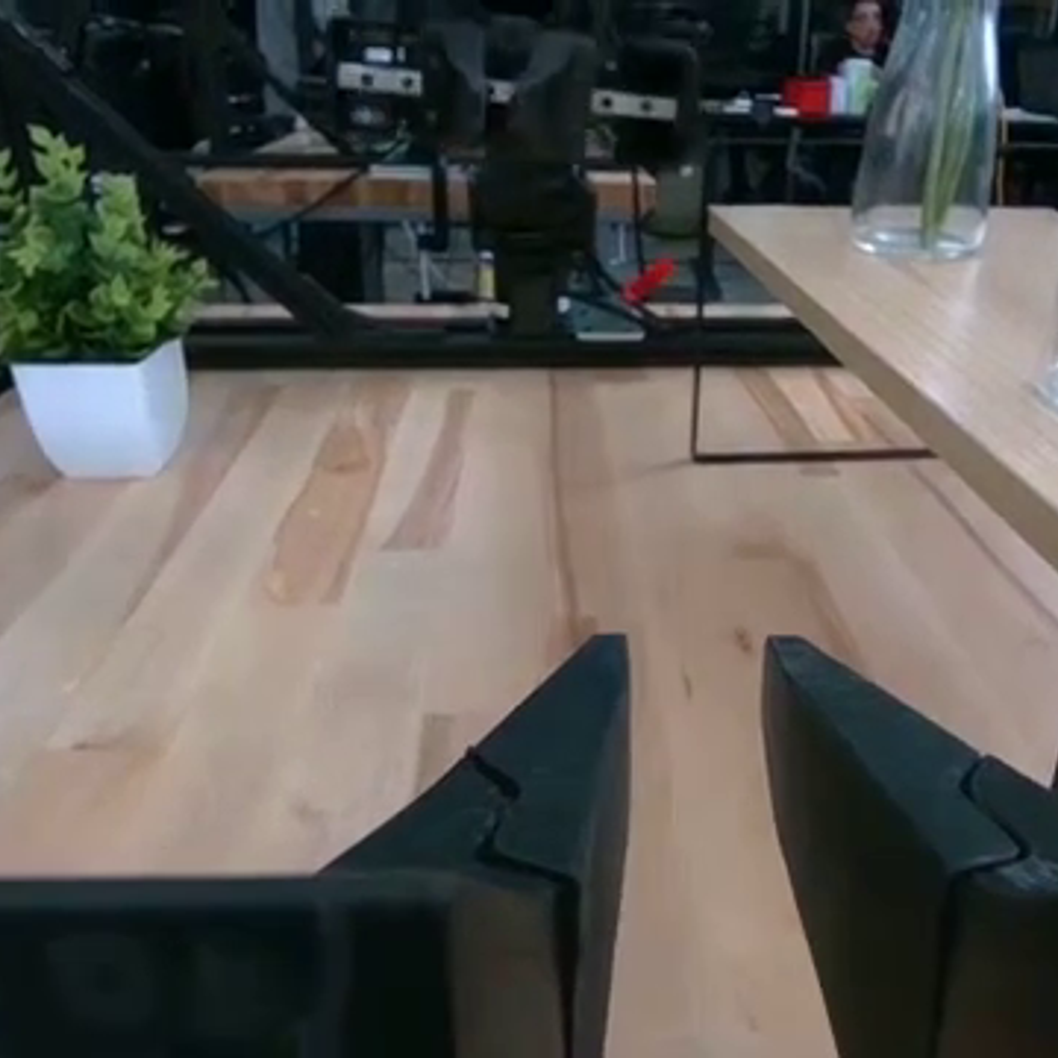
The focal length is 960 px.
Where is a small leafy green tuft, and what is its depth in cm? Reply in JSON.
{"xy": [86, 283], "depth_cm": 47.6}
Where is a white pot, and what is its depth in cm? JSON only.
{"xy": [107, 409], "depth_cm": 50.3}
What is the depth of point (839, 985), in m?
0.08
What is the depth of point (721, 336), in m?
0.74
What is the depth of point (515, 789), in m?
0.07
